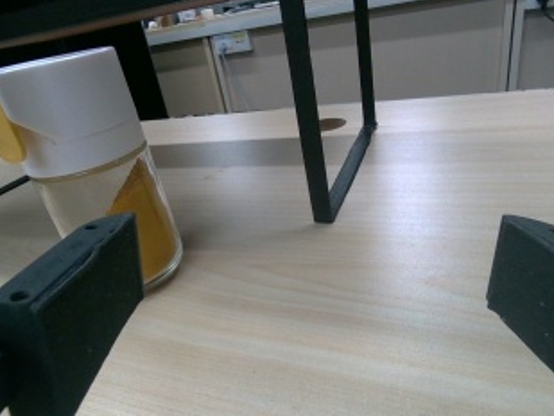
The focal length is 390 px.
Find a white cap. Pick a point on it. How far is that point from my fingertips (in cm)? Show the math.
Where the fingertips would meet: at (308, 223), depth ~ 11.2 cm
White cap: at (52, 106), depth ~ 13.5 cm
Forward = object depth - fingertip depth = 13.5 - 11.2 = 2.3 cm
Right of the fingertips ~ -8.7 cm
Down from the fingertips ~ -3.9 cm
Distance = sqrt(forward**2 + right**2 + down**2) = sqrt(2.3**2 + (-8.7)**2 + (-3.9)**2) = 9.8 cm
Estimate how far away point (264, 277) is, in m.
0.183
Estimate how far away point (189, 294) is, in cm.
18.0
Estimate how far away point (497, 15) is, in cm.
116.5
